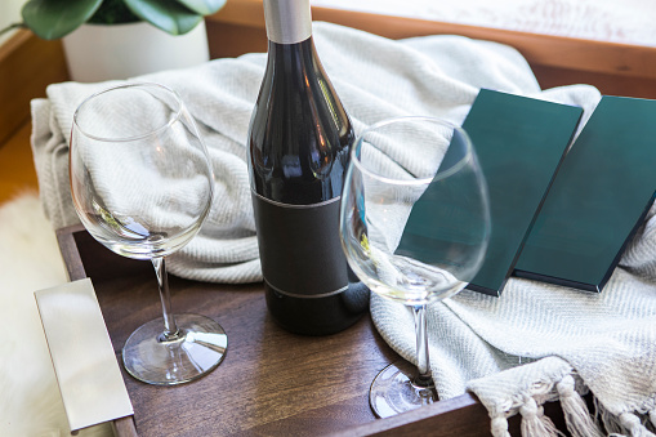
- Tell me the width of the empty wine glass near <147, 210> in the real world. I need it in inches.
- 3 in
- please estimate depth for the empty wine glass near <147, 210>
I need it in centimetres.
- 82 cm
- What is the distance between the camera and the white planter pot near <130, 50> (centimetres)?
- 116 cm
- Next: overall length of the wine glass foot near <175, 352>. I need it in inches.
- 3 in
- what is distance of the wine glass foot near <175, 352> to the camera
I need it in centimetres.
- 87 cm
